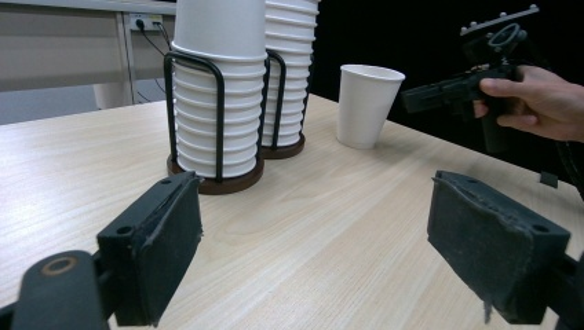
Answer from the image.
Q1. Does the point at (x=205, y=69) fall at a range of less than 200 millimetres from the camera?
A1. no

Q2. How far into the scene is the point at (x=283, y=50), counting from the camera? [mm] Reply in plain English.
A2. Looks like 321 millimetres.

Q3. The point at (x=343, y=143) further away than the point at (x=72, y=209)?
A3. yes

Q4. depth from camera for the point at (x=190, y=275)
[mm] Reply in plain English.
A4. I'd say 215 millimetres.

